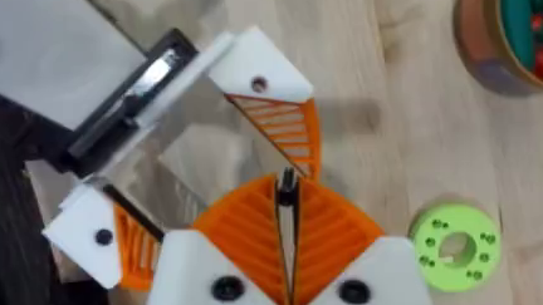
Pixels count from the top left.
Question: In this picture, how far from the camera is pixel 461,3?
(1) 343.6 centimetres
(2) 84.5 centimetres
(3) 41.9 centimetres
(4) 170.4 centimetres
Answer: 3

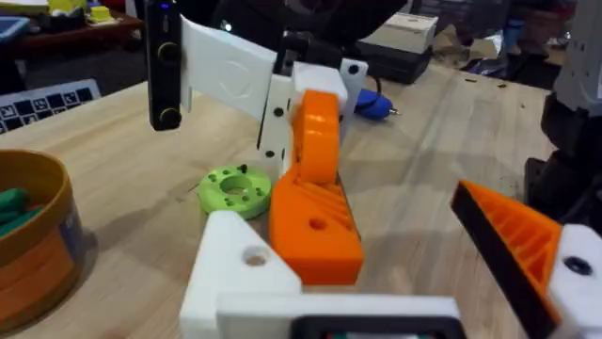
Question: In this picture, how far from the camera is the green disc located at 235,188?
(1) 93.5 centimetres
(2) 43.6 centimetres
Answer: 2

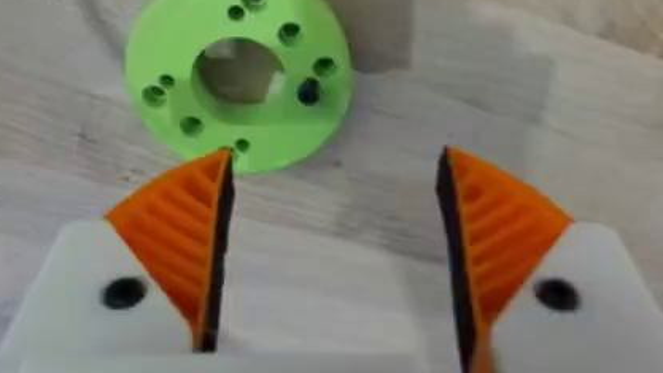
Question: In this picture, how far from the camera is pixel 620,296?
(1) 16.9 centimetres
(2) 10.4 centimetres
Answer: 2

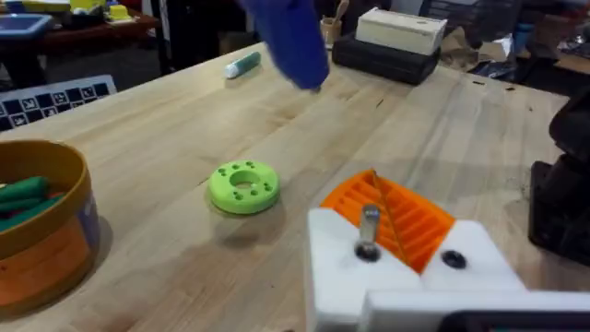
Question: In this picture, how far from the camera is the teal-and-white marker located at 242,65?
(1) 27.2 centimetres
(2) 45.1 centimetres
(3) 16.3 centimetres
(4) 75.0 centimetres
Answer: 4

